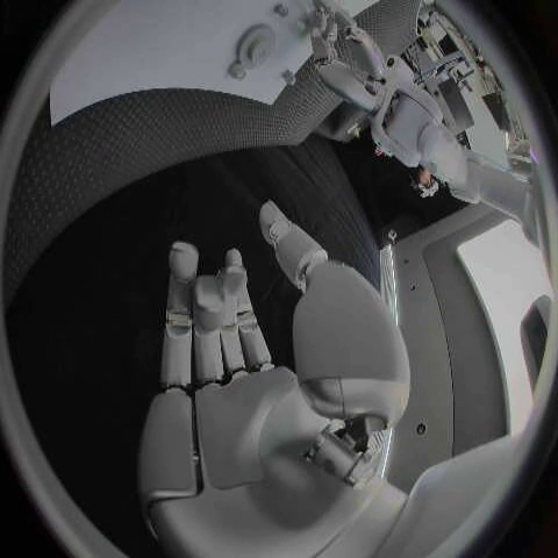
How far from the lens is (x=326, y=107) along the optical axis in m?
0.461

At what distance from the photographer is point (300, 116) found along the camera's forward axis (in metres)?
0.425

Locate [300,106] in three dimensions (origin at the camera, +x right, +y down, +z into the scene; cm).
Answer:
(7.8, -41.9, 36.2)

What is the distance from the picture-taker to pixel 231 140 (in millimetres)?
315

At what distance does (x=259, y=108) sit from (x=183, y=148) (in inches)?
7.35

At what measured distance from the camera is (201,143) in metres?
0.249

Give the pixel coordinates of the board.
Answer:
(138, 48)

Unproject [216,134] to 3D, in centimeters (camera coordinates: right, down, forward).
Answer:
(-11.9, -23.9, 25.8)

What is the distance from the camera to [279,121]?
1.246 ft

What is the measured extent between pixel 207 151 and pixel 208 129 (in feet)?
0.197

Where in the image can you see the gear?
(250, 48)

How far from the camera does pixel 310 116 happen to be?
469 mm

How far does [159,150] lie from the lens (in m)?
0.179

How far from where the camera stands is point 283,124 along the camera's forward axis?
1.355 ft
